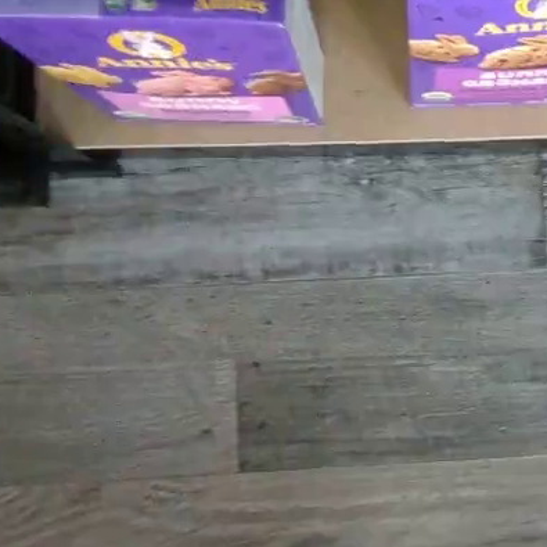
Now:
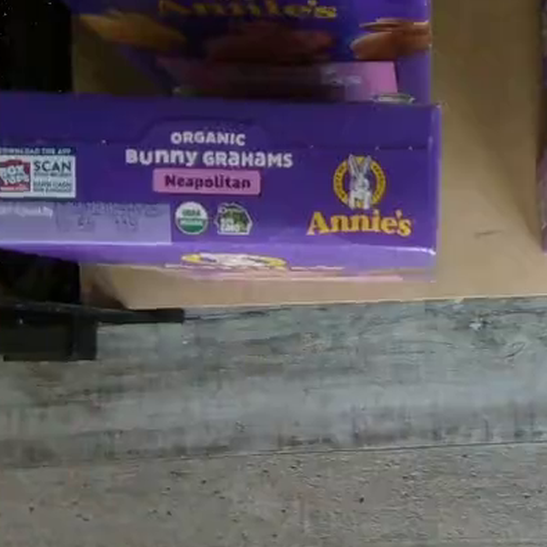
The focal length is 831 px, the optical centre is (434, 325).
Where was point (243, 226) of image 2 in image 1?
[149, 4]
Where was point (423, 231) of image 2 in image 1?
[275, 9]
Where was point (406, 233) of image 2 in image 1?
[264, 11]
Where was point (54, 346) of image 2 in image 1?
[11, 185]
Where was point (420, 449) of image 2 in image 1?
[317, 281]
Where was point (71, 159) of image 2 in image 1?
out of view
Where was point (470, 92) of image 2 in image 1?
out of view
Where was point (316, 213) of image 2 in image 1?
out of view
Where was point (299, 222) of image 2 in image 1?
[188, 2]
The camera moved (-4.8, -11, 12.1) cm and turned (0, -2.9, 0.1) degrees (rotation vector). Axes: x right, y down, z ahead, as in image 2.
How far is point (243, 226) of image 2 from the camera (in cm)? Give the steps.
Same point in image 1: (149, 4)
Lens distortion: small
With the camera's turn undone = (149, 4) rotated by (0, 2.9, -0.1) degrees = (195, 10)
Disparity in y = 10 − 226 = -216 px
Pixels from centre = 10 − 325 = -315 px
Depth = (focal length × move down − pixels from centre × move ahead) ÷ disparity = (831 × (-11) − (-315) × 12.1) ÷ (-216) = (-9141 − (-3811.5)) ÷ (-216) = -5329.5 ÷ (-216) = 24.7 cm
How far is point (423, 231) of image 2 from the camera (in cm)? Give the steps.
Same point in image 1: (275, 9)
Lens distortion: small
With the camera's turn undone = (275, 9) rotated by (0, 2.9, -0.1) degrees = (318, 12)
Disparity in y = 12 − 231 = -219 px
Pixels from centre = 12 − 325 = -313 px
Depth = (focal length × move down − pixels from centre × move ahead) ÷ disparity = (831 × (-11) − (-313) × 12.1) ÷ (-219) = (-9141 − (-3787.3)) ÷ (-219) = -5353.7 ÷ (-219) = 24.4 cm
